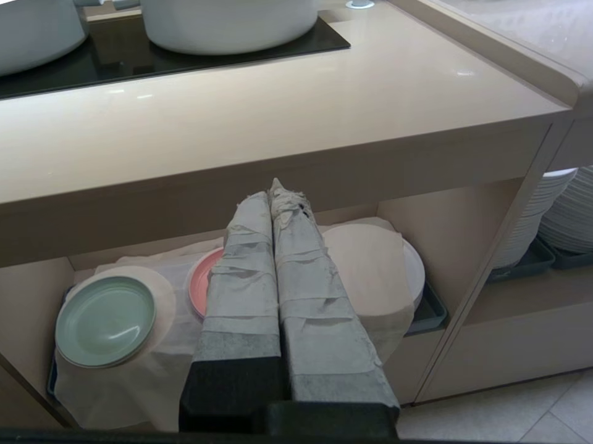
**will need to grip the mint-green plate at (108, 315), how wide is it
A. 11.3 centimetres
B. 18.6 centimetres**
B

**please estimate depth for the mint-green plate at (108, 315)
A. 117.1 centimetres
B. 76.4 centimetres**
B

